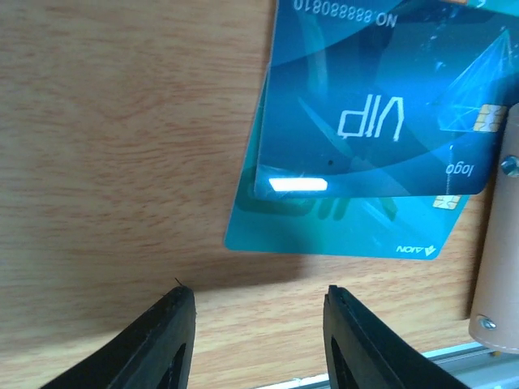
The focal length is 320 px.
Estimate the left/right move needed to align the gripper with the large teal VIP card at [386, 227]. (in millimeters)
43 millimeters right
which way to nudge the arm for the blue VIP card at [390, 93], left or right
Right
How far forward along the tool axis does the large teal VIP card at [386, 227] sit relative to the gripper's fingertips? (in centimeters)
Roughly 2.1 centimeters
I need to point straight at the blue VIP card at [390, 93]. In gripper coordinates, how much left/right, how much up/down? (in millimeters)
35 millimeters right / 59 millimeters up
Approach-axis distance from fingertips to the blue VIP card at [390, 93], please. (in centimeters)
Roughly 1.8 centimeters
